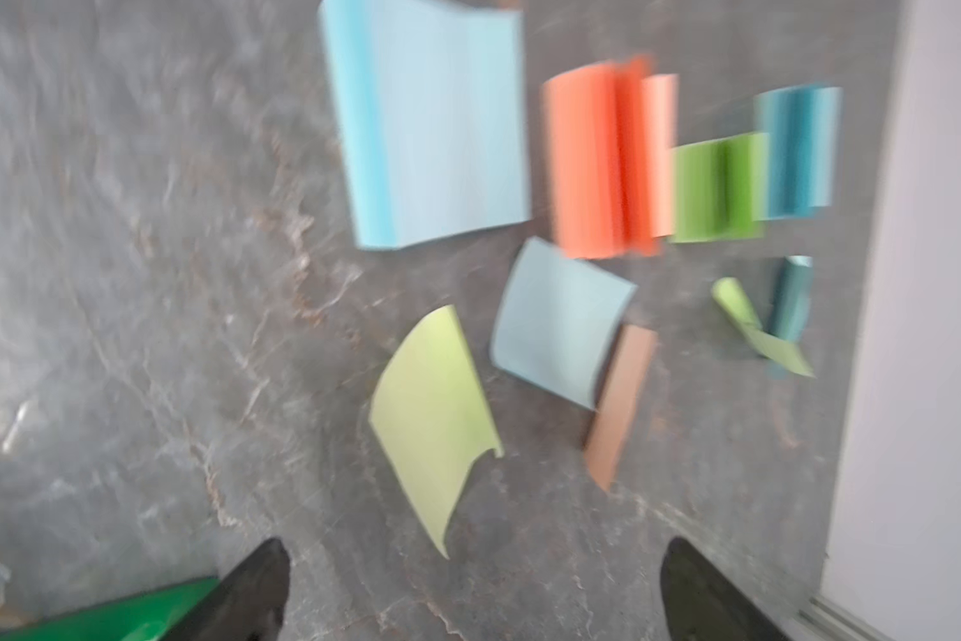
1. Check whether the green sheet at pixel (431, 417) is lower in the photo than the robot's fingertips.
no
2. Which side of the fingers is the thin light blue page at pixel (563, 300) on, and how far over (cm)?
right by 4.7
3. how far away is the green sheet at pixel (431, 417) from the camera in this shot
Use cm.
20.2
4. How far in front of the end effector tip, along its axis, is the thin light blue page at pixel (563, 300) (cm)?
14.6
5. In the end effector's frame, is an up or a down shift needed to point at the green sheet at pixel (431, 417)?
down
